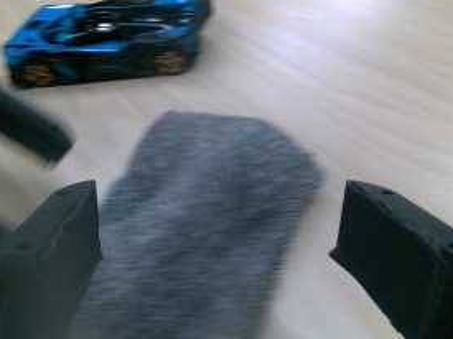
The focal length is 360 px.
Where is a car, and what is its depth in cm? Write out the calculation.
Position in the image: (111, 38)
Edge pixels: (6, 56), (203, 25)
Span in the image = √((203 − 6)² + (56 − 25)²) = 199 px
Real span ≈ 13.2 cm
Depth = focal length × real span / span in the image = 360 × 13.2 / 199 = 23.9 cm
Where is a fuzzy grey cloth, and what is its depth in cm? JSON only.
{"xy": [208, 201], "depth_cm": 17.0}
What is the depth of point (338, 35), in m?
0.264
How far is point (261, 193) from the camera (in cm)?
17.3
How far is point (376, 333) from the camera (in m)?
0.144
